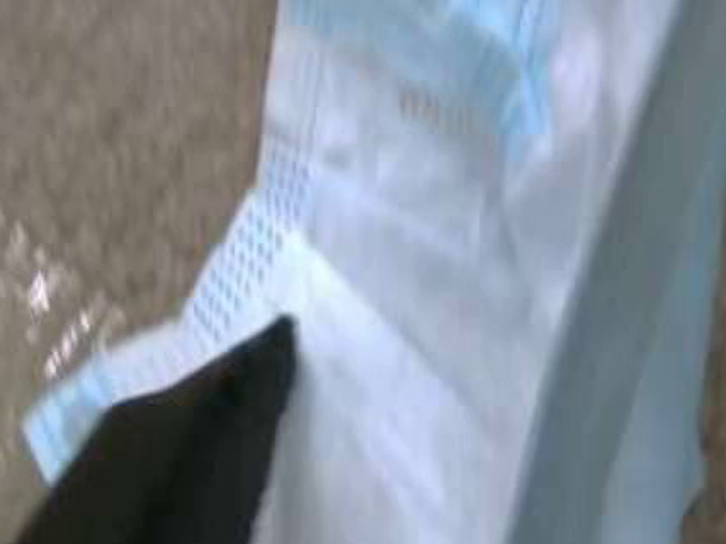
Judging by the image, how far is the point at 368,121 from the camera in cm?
13.9

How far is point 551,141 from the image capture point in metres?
0.13

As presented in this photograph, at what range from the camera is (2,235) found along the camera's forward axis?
0.14 m

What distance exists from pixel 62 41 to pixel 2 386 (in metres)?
0.04

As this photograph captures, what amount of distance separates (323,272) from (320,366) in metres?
0.01

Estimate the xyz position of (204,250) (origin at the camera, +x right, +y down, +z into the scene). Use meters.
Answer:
(-0.024, -0.002, 0.139)

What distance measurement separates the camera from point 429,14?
0.14 meters

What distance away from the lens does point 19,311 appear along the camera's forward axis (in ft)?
0.45

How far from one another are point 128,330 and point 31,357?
0.01 meters

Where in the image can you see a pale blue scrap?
(502,317)

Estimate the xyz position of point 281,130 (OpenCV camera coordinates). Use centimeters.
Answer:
(-1.2, -1.7, 14.2)

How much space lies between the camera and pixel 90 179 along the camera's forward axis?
141 millimetres

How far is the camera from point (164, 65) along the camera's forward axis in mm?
144

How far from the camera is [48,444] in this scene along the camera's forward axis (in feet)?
0.44

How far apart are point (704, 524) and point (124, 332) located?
3.72 inches
